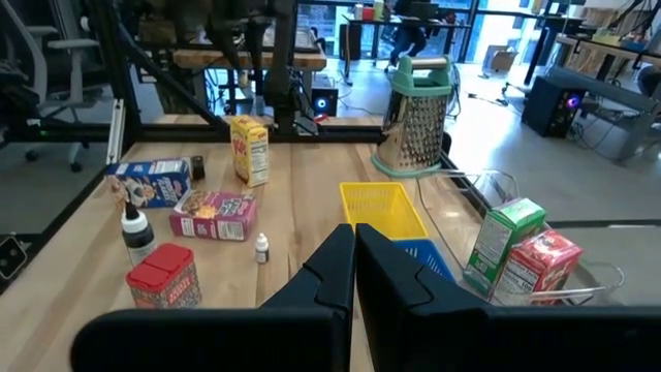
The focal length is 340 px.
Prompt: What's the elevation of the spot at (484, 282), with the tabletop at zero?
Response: ~17 millimetres

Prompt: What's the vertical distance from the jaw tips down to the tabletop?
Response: ~288 millimetres

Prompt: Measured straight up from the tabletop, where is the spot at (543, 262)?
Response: ~119 millimetres

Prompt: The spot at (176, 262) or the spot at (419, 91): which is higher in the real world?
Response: the spot at (419, 91)

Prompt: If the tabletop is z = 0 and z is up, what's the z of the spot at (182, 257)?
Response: ~80 millimetres

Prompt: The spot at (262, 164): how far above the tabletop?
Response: ~45 millimetres

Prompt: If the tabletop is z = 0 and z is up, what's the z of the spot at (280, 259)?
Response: ~0 millimetres

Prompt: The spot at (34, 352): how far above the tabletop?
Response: ~0 millimetres

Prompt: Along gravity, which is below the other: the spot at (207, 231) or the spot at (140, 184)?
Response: the spot at (207, 231)

